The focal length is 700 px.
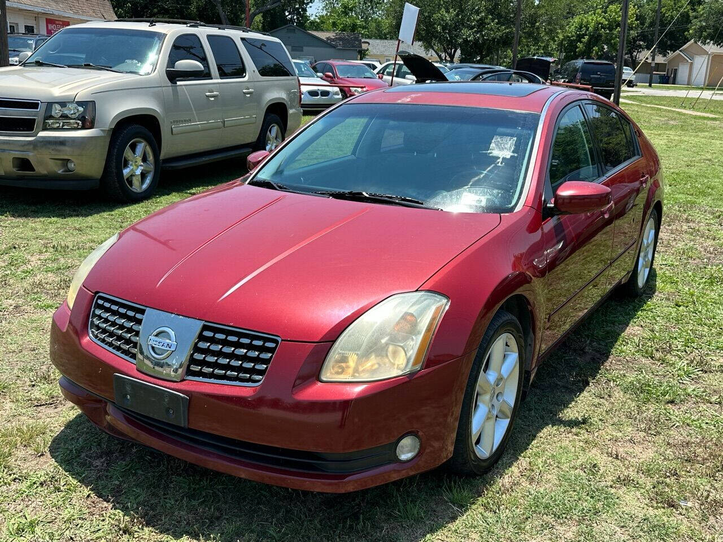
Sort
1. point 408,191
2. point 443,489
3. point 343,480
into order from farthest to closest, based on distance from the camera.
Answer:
point 408,191 → point 443,489 → point 343,480

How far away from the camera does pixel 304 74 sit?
57.4 feet

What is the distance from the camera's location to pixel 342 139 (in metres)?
4.13

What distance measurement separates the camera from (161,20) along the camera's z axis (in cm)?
825

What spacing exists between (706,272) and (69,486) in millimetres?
5212

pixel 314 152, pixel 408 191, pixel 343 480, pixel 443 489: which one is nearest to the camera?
pixel 343 480

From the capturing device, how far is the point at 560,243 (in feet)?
10.9

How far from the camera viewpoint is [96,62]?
770cm

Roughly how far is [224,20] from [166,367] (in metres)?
50.0

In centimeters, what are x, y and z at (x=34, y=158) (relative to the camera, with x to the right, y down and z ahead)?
(-308, -106, 660)

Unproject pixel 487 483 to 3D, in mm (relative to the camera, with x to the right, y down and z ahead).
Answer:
(519, 878, 2893)

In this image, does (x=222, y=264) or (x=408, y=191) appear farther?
(x=408, y=191)

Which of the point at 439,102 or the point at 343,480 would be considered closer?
the point at 343,480

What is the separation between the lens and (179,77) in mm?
7859

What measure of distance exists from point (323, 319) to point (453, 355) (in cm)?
49

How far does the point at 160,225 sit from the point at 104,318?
2.10ft

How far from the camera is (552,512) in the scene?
273cm

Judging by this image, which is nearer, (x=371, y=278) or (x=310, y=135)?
(x=371, y=278)

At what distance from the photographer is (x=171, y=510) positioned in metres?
2.66

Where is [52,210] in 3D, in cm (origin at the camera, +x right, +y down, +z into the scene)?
(-310, -60, 704)

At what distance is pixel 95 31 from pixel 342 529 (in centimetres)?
726

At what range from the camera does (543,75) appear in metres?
24.8

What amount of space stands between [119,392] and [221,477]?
58 cm
